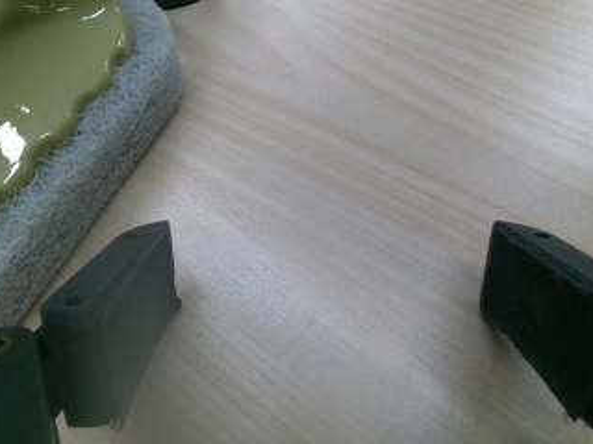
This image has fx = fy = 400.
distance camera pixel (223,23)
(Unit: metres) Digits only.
0.157

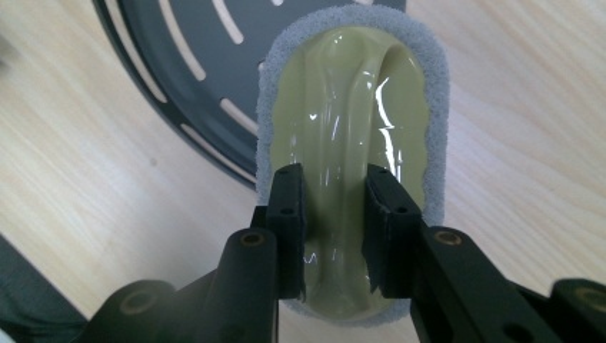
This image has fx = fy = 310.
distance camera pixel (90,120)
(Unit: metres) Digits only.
0.256

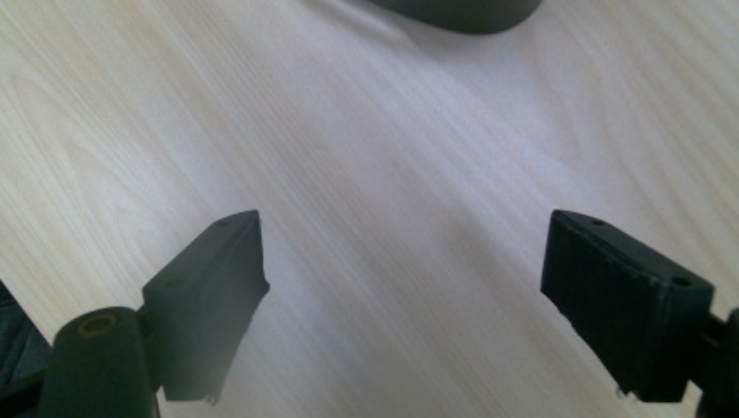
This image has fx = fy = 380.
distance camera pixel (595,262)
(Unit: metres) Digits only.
0.079

